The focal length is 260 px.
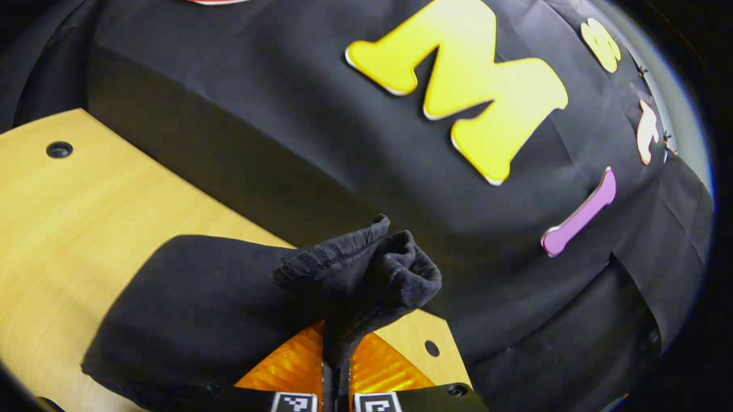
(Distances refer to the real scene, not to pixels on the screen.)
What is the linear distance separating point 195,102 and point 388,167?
29.4 cm

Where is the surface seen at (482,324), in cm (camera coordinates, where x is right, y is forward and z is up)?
(27.7, 49.7, -30.5)

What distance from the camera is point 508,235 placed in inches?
16.66

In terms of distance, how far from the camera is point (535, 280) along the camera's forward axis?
463 millimetres

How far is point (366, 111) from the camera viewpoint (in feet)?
1.03

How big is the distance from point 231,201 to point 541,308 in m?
0.71

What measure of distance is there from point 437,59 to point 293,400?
1.279ft

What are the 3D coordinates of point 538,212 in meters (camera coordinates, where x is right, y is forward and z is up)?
(0.320, 0.401, -0.008)

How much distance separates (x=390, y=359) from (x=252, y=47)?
387mm

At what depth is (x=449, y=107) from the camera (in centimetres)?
31.5

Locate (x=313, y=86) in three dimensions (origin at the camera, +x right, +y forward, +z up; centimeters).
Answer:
(-6.3, 29.3, 17.5)

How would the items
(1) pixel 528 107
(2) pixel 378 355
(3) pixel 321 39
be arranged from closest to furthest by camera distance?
(2) pixel 378 355 → (3) pixel 321 39 → (1) pixel 528 107

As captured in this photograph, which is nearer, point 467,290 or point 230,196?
point 230,196

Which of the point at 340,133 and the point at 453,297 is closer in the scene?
the point at 340,133

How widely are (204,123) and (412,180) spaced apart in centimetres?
31.0

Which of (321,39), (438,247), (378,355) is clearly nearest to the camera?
(378,355)

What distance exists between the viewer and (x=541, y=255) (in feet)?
1.47

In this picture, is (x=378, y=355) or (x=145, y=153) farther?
(x=145, y=153)

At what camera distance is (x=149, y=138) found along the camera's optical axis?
284mm

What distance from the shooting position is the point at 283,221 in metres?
0.39

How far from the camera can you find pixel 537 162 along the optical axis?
14.25 inches

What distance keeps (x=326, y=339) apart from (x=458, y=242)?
36.6 centimetres

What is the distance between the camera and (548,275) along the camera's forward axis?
1.503ft
